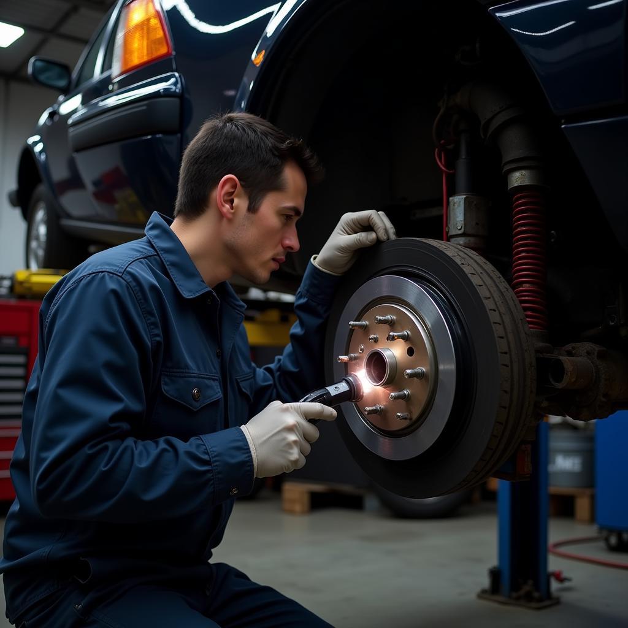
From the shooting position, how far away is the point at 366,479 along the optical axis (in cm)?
371

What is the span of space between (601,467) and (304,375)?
2301mm

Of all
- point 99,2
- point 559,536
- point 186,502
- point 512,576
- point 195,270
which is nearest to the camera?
point 186,502

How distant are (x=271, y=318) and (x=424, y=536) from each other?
49.5 inches

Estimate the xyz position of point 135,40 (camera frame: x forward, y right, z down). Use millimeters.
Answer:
(1697, -437, -671)

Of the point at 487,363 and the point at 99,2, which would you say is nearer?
the point at 487,363

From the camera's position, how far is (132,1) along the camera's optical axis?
1.77m

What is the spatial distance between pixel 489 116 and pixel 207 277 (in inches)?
21.5

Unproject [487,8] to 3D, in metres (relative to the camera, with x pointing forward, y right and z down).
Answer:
(1.01, 0.25, -0.44)

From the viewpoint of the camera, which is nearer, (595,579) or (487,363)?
(487,363)

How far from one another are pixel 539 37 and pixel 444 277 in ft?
1.17

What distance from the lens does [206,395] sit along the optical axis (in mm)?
1105

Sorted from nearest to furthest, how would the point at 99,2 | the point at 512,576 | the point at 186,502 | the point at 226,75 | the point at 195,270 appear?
the point at 186,502, the point at 195,270, the point at 226,75, the point at 512,576, the point at 99,2

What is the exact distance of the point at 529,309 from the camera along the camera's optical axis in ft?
3.64

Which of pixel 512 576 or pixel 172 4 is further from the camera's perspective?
pixel 512 576

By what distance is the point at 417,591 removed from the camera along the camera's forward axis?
2.25m

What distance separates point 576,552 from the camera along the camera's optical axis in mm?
2986

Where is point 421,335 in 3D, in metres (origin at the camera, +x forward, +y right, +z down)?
(1.02, 0.16, 0.03)

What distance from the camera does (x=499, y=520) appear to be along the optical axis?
7.55 feet

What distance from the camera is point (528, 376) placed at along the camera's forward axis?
987 mm

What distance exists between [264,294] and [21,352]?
1.59 meters

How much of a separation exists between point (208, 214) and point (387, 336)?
1.21 feet

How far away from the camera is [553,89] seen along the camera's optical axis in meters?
0.94
